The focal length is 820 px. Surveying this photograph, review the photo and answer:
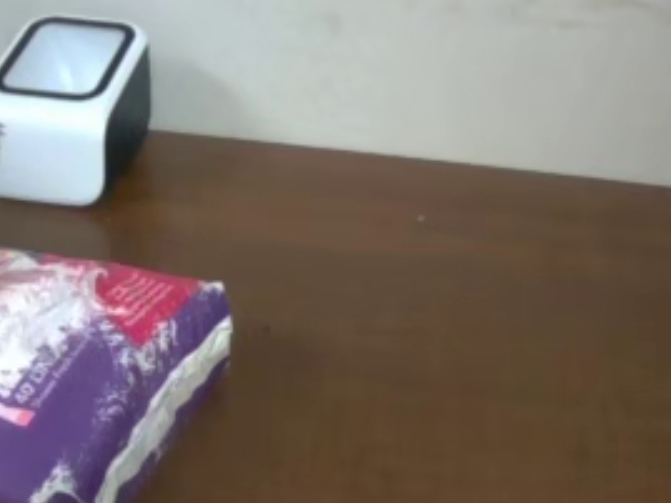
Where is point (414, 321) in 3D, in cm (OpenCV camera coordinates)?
(4.3, 3.8, 43.6)

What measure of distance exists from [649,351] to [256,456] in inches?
8.57

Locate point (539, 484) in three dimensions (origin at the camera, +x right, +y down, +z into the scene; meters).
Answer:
(0.086, 0.097, 0.336)

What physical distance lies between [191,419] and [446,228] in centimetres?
23.6

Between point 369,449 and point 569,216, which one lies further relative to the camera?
point 569,216

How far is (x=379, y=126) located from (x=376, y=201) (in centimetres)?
8.8

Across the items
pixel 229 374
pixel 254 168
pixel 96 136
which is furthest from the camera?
pixel 254 168

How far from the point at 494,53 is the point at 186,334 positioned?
0.351 metres

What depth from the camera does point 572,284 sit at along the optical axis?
18.83 inches

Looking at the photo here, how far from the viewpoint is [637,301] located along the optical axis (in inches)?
18.32

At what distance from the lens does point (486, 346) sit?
0.418 meters

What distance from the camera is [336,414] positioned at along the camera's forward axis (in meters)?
0.368

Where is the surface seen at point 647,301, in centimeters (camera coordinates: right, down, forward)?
(18.3, 2.9, 46.6)

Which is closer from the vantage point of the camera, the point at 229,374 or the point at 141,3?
the point at 229,374

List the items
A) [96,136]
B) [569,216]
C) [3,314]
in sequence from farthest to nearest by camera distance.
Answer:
[569,216], [96,136], [3,314]

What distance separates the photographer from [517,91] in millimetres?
593

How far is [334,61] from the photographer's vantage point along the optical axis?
0.602 metres

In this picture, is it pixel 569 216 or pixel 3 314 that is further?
pixel 569 216

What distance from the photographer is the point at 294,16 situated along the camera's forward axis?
59.0 cm

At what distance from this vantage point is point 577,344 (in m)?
0.424

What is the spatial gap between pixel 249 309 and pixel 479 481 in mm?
161

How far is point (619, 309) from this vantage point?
45.6cm

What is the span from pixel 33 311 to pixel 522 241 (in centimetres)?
31.5
